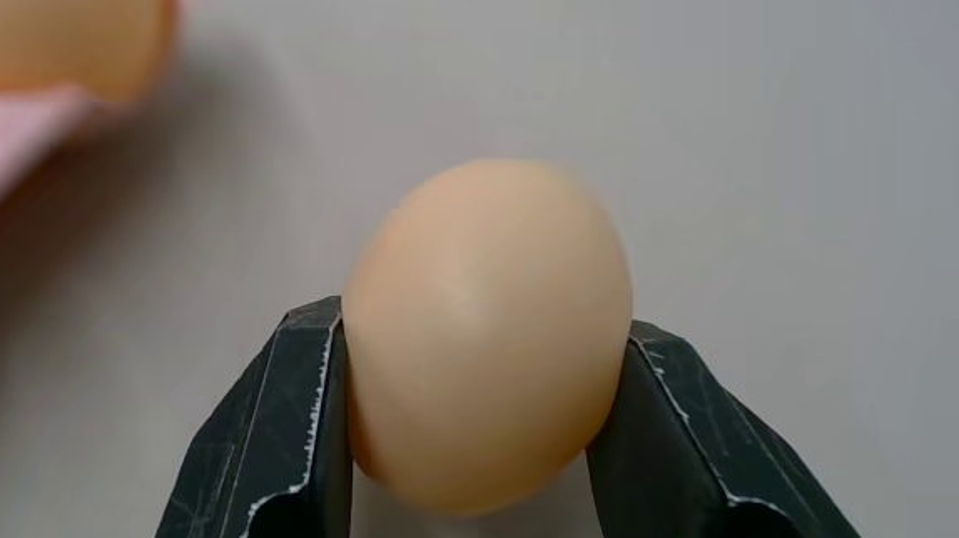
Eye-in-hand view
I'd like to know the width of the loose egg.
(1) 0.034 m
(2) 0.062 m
1
